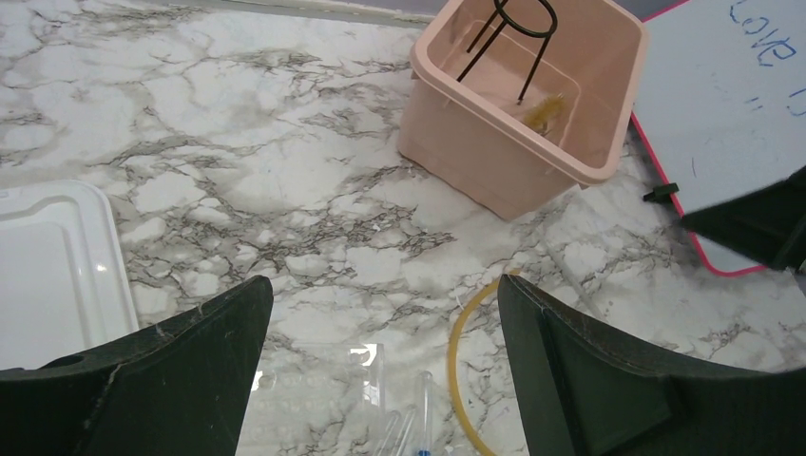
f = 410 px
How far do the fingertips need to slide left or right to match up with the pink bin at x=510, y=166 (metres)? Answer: right: 0.110 m
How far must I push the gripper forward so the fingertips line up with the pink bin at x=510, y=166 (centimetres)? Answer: 22.6 cm
